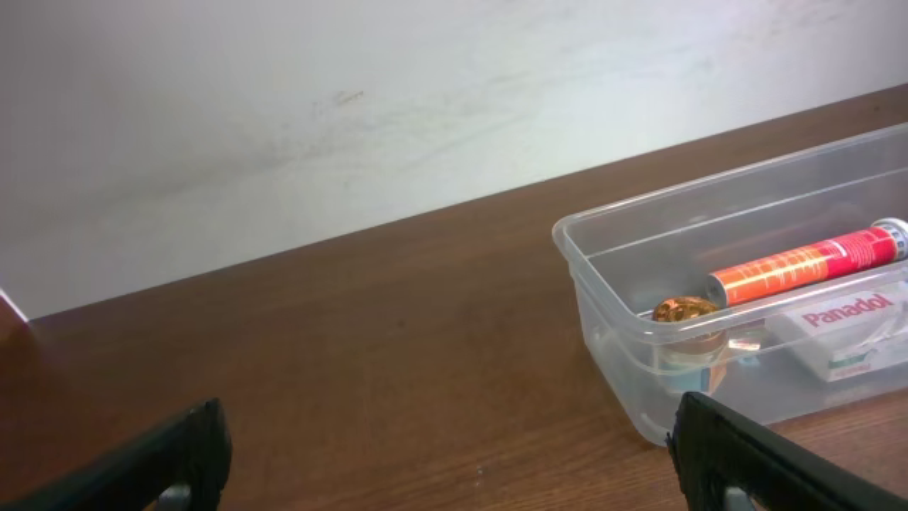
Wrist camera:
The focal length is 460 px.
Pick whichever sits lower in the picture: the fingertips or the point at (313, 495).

the point at (313, 495)

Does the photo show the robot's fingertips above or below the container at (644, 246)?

below

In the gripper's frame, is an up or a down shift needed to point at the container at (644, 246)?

down

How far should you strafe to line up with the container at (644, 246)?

13.6 cm right

